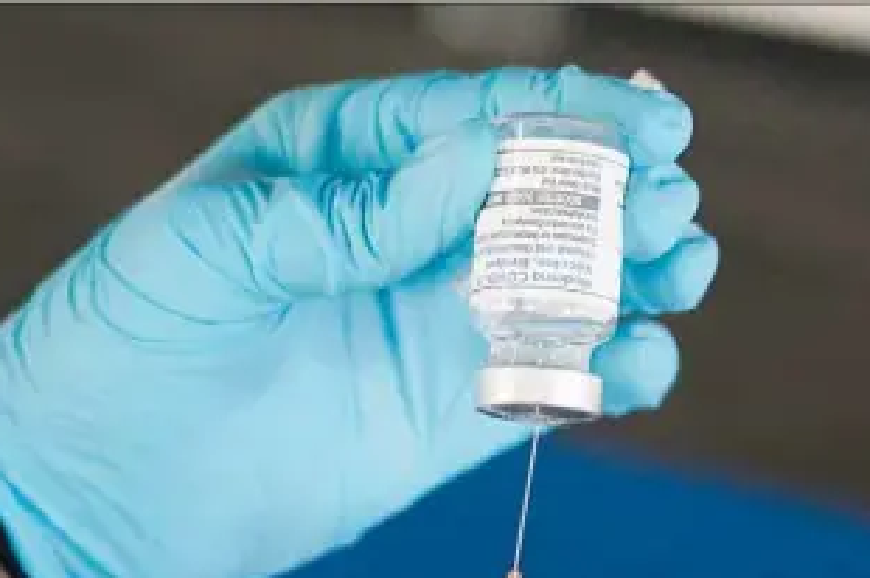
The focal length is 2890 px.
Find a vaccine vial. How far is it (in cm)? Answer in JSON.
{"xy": [548, 265], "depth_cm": 43.6}
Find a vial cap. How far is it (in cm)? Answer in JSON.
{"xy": [540, 394], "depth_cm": 44.6}
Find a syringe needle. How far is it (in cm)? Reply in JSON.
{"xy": [526, 503], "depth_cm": 49.6}
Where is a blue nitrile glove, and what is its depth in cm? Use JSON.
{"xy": [284, 343], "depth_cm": 55.0}
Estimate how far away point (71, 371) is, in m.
0.540
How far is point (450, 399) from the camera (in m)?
0.551
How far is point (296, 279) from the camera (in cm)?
50.7
